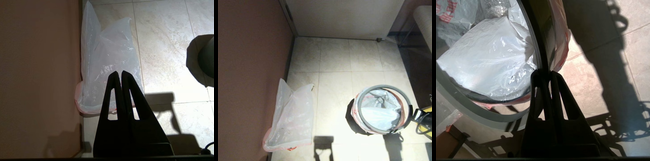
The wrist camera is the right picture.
Please estimate how far the spot at pixel column 579, row 60 lies from the spot at pixel column 623, row 99.
1) 21.7 centimetres
2) 38.9 centimetres
3) 69.9 centimetres
1)
Please estimate how far the spot at pixel column 611, row 151 lies from the spot at pixel column 618, row 148.
1) 1.1 centimetres
2) 1.6 centimetres
3) 2.3 centimetres
4) 3.4 centimetres
4)
Please estimate how far the spot at pixel column 604, row 150 lies from the spot at pixel column 473, row 151.
1) 79.1 centimetres
2) 45.1 centimetres
3) 25.7 centimetres
1)
Can you tell how far the spot at pixel column 618, row 148 is from the camera?
1) 31.7 centimetres
2) 298.3 centimetres
3) 141.3 centimetres
4) 67.0 centimetres
4)
Is the distance from the camera to the spot at pixel column 611, row 151 smaller than the distance from the camera to the spot at pixel column 579, row 60?
1) Yes
2) No
2)
Estimate how far from the lens the spot at pixel column 473, row 151 is.
1) 21.5 centimetres
2) 91.5 centimetres
3) 44.3 centimetres
2)
Is the spot at pixel column 604, row 150 more than 100 centimetres from where the picture was taken?
1) Yes
2) No
2)
